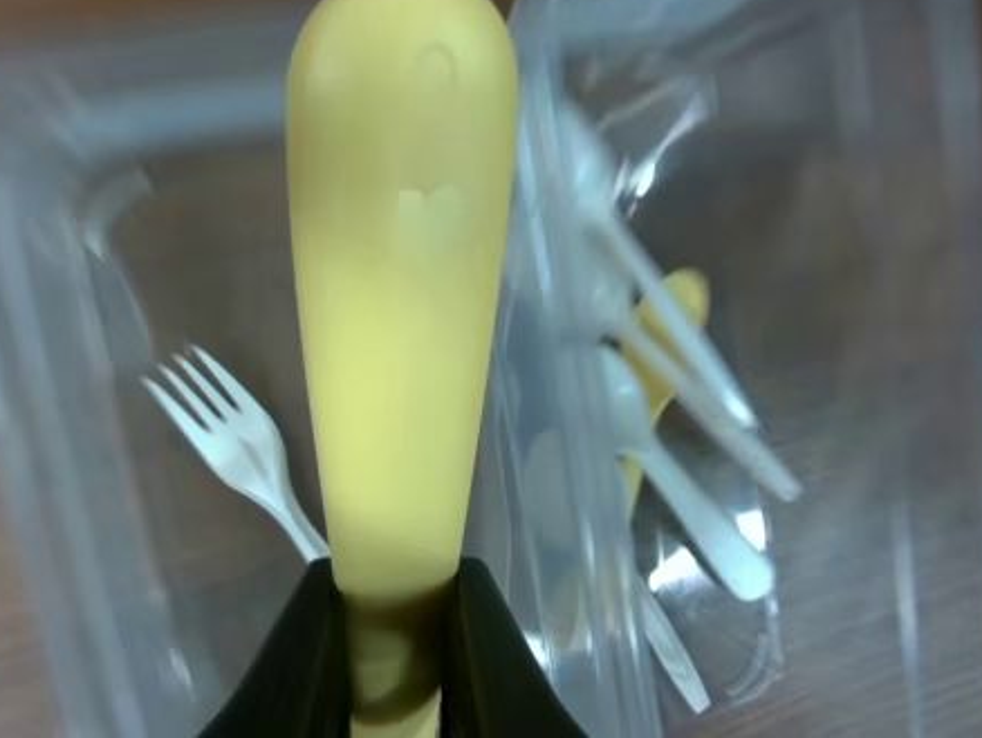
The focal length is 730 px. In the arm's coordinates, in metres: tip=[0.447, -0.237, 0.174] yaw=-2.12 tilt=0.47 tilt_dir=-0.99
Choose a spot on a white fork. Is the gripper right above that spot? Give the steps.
White fork: at (227, 425)
Where the gripper would land: (392, 593)
Gap right in the image ≈ -0.025 m
Gap up in the image ≈ -0.006 m, after correcting for the viewing angle (in raw pixels, the point is above the landing spot)
Image right, in the arm's axes = (cos(yaw), sin(yaw)) = (cos(-2.12), sin(-2.12)) = (-0.522, -0.853)
Image up, in the arm's axes = (-sin(yaw), cos(yaw)) = (0.853, -0.522)
Move = gap right * image right + gap up * image up = -0.025 * (-0.522, -0.853) + (-0.006) * (0.853, -0.522) = (0.008, 0.024) m
Target = tip + move = (0.447, -0.237) + (0.008, 0.024) = (0.455, -0.213) m
Distance to move = sqrt(0.008^2 + 0.024^2) = 0.025 m
Lined up (within 0.02 m)? 0.025 >= 0.02, so no
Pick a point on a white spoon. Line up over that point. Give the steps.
White spoon: at (740, 566)
Where the gripper would land: (392, 593)
Gap right in the image ≈ 0.192 m
Gap up in the image ≈ -0.072 m, after correcting for the viewing angle (in raw pixels, the point is above the landing spot)
Image right, in the arm's axes = (cos(yaw), sin(yaw)) = (cos(-2.12), sin(-2.12)) = (-0.522, -0.853)
Image up, in the arm's axes = (-sin(yaw), cos(yaw)) = (0.853, -0.522)
Move = gap right * image right + gap up * image up = 0.192 * (-0.522, -0.853) + (-0.072) * (0.853, -0.522) = (-0.162, -0.126) m
Target = tip + move = (0.447, -0.237) + (-0.162, -0.126) = (0.285, -0.363) m
Distance to move = sqrt((-0.162)^2 + (-0.126)^2) = 0.205 m
Lined up before moving (within 0.02 m)? 0.205 >= 0.02, so no
